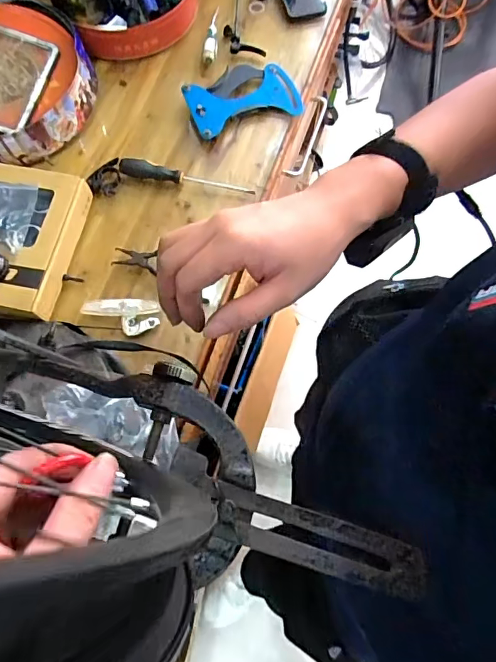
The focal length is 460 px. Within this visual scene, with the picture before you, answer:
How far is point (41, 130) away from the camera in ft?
2.27

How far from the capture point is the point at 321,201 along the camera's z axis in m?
0.31

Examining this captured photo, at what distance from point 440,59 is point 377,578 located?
89.77 inches

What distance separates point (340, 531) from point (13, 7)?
2.959 ft

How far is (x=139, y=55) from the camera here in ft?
2.64

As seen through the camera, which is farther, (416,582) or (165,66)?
(165,66)

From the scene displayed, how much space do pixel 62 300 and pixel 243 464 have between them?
48.7 cm

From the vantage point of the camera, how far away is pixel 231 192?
731 mm

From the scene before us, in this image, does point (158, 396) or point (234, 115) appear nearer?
point (158, 396)

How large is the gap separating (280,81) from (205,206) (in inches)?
11.32

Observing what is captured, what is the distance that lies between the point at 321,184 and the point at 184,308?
13.4 cm

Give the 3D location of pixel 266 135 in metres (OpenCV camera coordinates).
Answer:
(0.032, -0.351, 0.780)

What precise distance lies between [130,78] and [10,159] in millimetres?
273

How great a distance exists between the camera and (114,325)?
2.199 feet

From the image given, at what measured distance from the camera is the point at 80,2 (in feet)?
2.50

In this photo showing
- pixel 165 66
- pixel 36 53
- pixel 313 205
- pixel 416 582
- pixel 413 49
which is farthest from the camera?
pixel 413 49

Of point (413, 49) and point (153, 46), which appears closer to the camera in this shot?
point (153, 46)

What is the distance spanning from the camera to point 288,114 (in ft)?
2.56

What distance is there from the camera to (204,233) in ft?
0.98

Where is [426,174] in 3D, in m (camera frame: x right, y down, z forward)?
(0.131, -0.119, 0.337)

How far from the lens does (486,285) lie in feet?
0.93

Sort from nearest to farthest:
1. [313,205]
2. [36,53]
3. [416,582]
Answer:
[416,582] → [313,205] → [36,53]

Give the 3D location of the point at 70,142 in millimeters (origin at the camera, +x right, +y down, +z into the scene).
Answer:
(-312, -335, 757)
